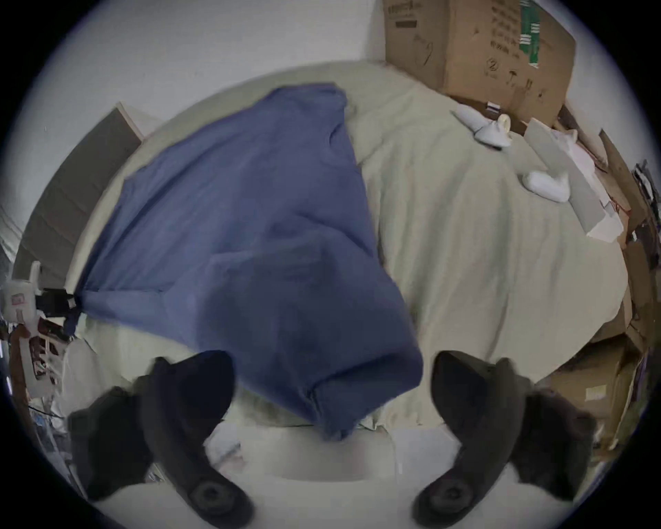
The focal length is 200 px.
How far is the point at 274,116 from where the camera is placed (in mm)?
225

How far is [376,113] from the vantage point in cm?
20.6

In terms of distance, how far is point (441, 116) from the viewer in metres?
0.202

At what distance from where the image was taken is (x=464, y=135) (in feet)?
0.618

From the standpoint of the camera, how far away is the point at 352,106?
0.714 ft

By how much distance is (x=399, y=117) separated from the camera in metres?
0.201

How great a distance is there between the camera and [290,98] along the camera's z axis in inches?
9.42

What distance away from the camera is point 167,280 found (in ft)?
0.724

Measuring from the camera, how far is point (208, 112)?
29.8 cm
